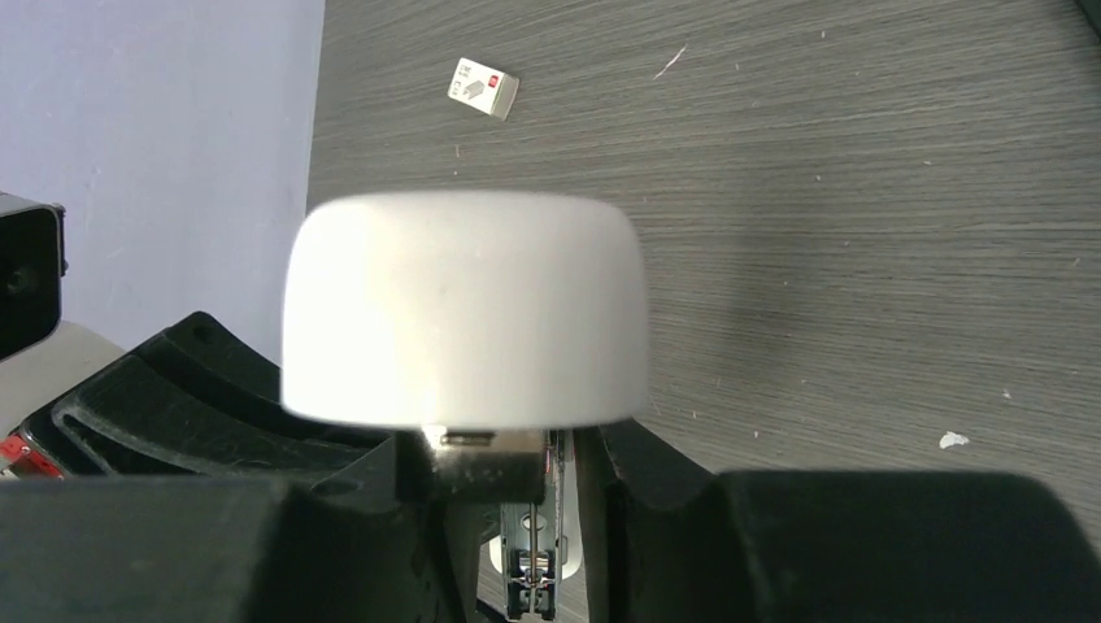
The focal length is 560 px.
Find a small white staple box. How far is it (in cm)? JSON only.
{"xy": [483, 87], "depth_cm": 40.4}
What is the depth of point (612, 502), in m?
0.07
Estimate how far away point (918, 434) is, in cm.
24.1
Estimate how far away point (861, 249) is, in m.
0.26
